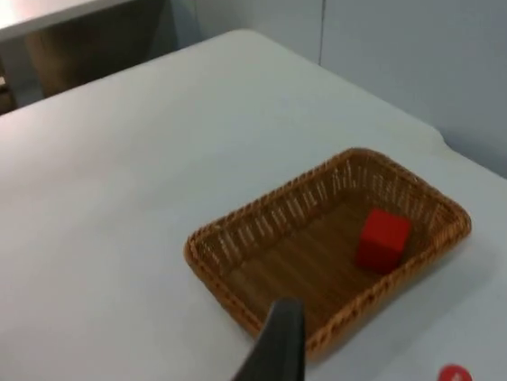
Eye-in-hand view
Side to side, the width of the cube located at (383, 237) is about 4.8 centimeters.
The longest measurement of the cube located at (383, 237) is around 6.8 centimeters.
